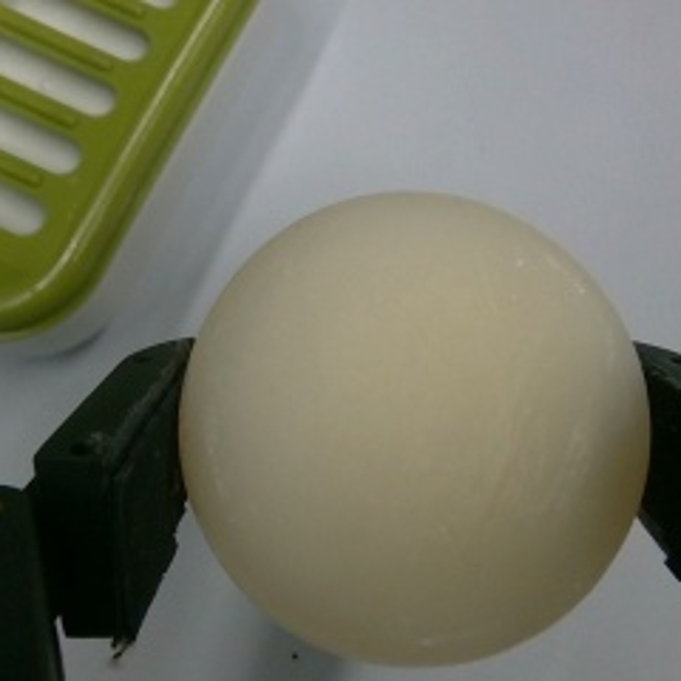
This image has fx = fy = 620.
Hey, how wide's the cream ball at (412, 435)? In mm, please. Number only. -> 61
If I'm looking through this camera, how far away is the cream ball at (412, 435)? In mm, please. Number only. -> 75
